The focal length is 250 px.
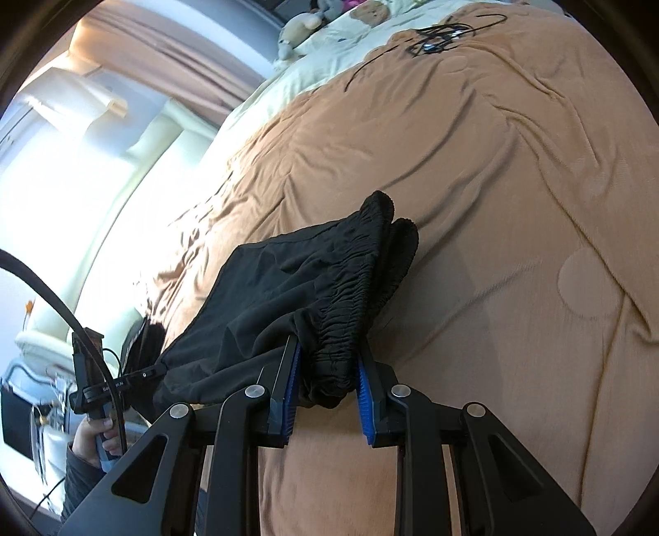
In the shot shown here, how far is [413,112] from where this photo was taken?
297 mm

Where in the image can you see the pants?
(268, 297)

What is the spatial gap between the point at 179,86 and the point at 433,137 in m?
1.776

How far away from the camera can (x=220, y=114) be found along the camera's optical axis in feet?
4.400

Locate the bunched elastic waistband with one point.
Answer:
[341,297]

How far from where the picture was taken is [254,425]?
0.064 m

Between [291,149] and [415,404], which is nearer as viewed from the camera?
[415,404]

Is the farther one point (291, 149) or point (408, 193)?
point (291, 149)

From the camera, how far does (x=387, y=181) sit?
11.15 inches

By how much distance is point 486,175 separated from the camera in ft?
0.623

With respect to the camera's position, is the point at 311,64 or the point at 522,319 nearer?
the point at 522,319

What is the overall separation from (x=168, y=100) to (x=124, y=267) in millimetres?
1187

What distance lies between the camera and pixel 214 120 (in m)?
1.400

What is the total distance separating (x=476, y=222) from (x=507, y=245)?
3.6cm

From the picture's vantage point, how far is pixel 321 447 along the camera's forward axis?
18.5 cm

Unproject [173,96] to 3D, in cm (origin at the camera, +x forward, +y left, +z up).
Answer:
(117.2, 104.0, 126.6)

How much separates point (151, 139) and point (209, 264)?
4.287ft

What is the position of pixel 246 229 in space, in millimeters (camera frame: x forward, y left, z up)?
(512, 168, 114)

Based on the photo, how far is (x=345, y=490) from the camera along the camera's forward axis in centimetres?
15.3
